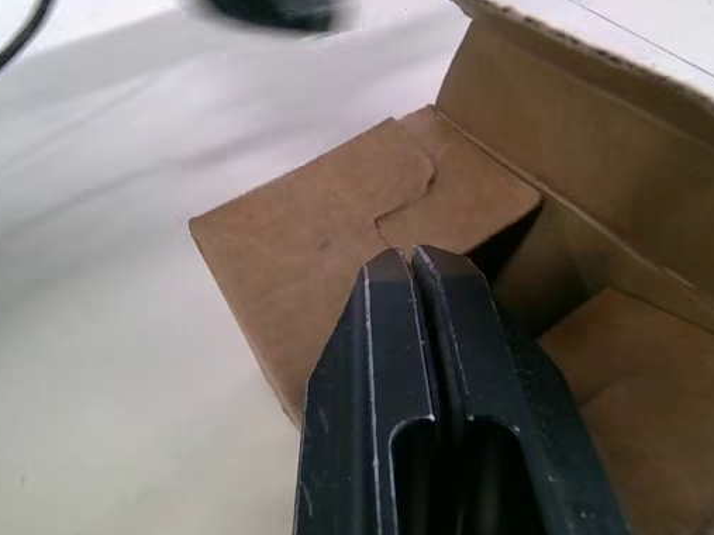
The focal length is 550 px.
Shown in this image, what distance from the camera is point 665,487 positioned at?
0.248ft

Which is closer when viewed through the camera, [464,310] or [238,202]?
[464,310]

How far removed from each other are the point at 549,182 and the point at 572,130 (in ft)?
0.04

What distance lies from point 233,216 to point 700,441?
96mm

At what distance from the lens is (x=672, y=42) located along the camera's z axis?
0.28 meters

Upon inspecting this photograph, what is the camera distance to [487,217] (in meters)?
0.12

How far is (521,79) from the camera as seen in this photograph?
111 millimetres

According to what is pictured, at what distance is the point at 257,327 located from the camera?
0.352ft

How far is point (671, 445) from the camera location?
7.8cm

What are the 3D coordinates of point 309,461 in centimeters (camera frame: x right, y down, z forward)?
(-0.5, 2.1, 6.2)

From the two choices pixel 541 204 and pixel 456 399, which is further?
pixel 541 204

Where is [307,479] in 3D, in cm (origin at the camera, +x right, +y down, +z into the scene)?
(-0.5, 2.3, 6.0)

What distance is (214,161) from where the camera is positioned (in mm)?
243

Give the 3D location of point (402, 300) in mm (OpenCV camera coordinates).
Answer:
(6, 4, 73)

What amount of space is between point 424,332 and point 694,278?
5.1 centimetres

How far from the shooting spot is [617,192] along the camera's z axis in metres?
0.10

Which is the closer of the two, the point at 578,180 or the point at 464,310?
the point at 464,310

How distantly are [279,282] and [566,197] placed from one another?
6.1 centimetres

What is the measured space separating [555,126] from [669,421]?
57 mm

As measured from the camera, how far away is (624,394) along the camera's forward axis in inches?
3.36
